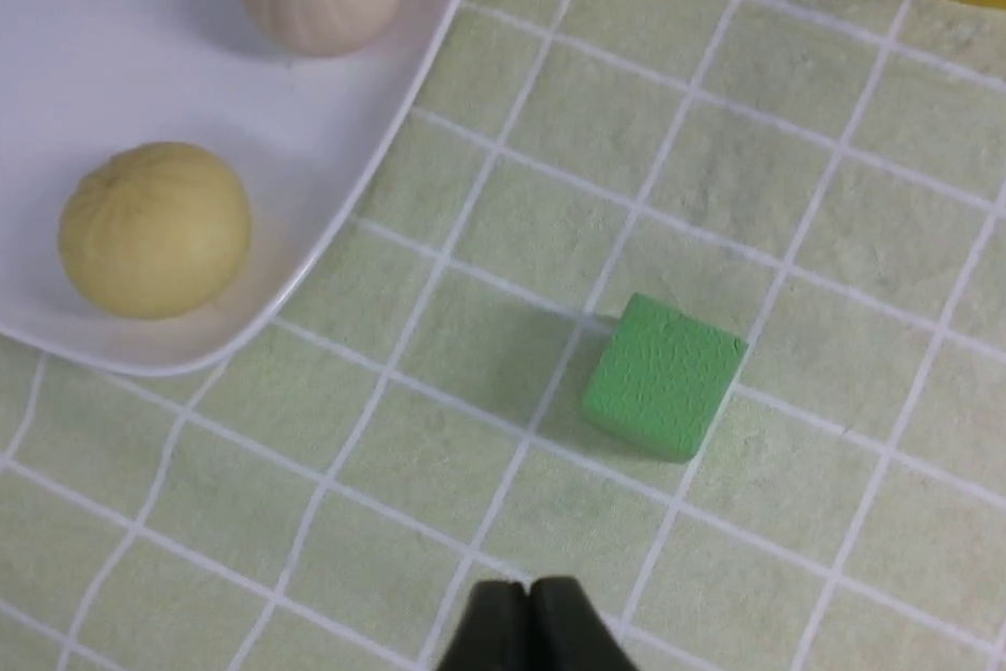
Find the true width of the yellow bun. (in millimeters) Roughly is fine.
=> 55 mm
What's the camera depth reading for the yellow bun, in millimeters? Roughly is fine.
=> 271 mm
